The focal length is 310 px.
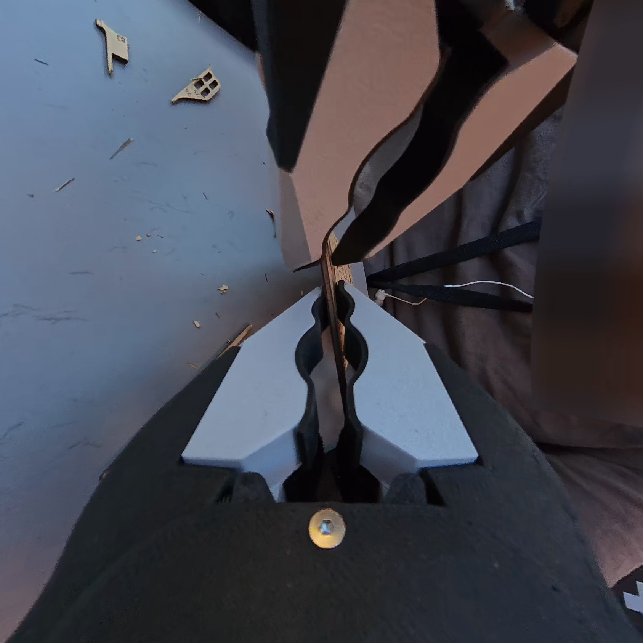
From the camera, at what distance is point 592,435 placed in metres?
0.249

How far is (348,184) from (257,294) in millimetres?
138

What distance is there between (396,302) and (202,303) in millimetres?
224

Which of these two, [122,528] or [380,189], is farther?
[380,189]

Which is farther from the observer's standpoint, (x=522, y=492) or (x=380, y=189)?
(x=380, y=189)

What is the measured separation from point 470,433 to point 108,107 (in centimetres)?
21.4

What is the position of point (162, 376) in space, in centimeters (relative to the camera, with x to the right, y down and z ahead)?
(-8.0, 2.8, 16.1)

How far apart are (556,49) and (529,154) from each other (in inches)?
9.81

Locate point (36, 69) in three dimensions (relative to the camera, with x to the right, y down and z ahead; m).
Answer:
(-0.125, -0.111, 0.140)

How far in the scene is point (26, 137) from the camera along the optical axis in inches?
5.30

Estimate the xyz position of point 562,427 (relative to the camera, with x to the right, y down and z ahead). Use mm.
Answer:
(214, 94, 263)

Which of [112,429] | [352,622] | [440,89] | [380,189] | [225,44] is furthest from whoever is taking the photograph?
[225,44]

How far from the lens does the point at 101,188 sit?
0.499ft

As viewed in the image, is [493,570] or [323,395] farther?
[323,395]

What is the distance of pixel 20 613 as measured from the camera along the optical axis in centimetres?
11.7

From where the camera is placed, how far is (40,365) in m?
0.129

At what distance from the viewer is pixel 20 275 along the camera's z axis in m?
0.128

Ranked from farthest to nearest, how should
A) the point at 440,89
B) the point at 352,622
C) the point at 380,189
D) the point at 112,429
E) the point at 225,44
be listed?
1. the point at 225,44
2. the point at 112,429
3. the point at 380,189
4. the point at 440,89
5. the point at 352,622

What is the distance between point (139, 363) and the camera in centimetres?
15.5

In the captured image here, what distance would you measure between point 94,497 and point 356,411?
5.4cm

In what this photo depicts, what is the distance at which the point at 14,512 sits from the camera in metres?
0.119

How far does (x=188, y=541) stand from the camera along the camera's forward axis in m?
0.051

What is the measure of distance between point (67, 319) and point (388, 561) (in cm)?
15.3
